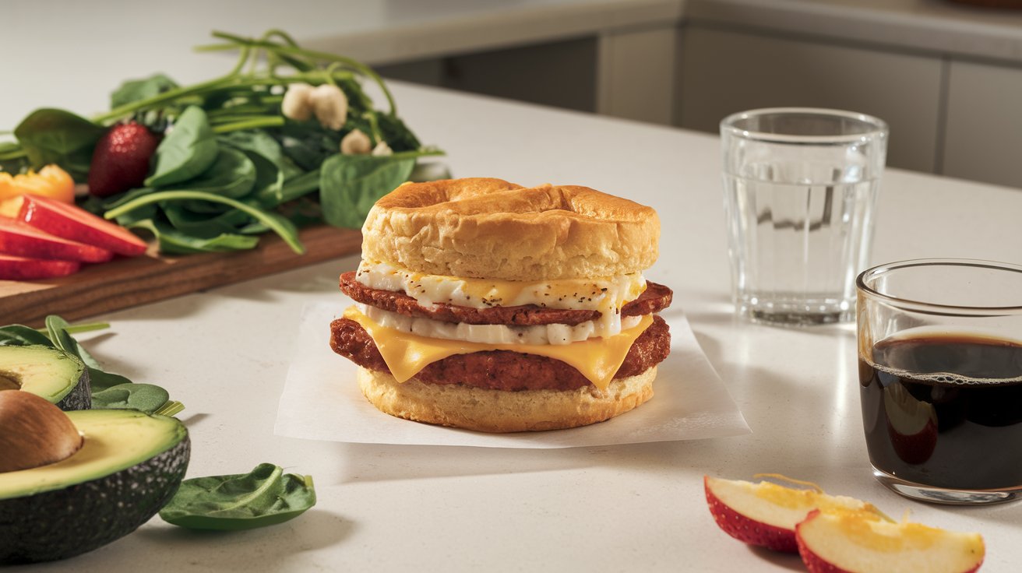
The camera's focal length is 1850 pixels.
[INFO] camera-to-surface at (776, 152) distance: 750 millimeters
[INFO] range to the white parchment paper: 610 millimeters
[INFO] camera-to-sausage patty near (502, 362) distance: 600 millimeters
